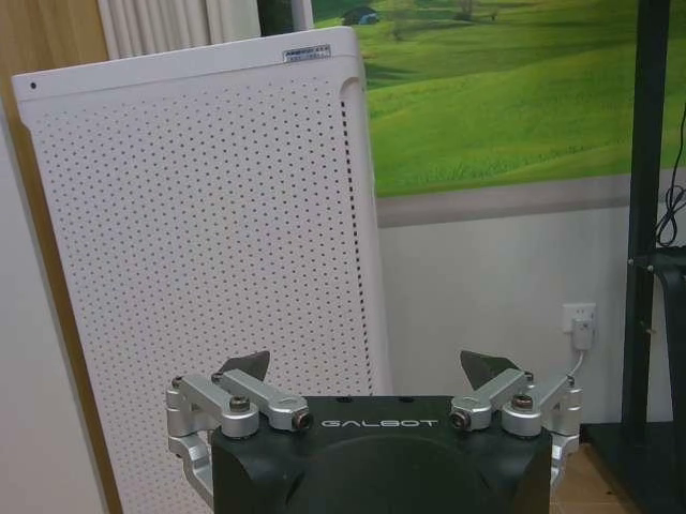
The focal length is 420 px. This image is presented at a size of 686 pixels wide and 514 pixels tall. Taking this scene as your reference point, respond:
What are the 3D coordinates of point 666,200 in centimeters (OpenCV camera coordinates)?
(80.6, -15.9, 105.1)

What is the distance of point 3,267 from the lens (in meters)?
0.766

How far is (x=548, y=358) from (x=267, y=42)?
108.9 cm

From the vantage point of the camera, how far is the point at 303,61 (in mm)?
600

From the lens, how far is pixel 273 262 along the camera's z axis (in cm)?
67.8

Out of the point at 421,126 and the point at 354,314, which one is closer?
the point at 354,314

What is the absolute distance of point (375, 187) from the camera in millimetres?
1140

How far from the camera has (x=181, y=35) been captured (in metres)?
0.955

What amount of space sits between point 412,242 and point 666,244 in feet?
2.089

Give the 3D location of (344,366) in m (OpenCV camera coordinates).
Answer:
(-0.001, 0.173, 0.708)

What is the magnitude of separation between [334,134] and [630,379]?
0.982 meters

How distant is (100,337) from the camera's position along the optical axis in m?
0.754

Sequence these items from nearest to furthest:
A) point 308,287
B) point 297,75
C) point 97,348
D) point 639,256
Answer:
point 297,75 < point 308,287 < point 97,348 < point 639,256

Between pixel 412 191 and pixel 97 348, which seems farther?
pixel 412 191

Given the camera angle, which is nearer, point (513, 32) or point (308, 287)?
point (308, 287)

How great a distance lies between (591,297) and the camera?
1.145m

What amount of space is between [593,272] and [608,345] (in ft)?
0.719

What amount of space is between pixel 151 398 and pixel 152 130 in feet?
1.558

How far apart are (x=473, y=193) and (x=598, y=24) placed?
479 mm

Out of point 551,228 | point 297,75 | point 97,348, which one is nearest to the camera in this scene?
point 297,75

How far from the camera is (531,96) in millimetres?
1045

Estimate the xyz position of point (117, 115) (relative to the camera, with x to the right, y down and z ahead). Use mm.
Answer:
(-355, -232, 652)

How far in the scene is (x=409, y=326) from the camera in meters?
1.231
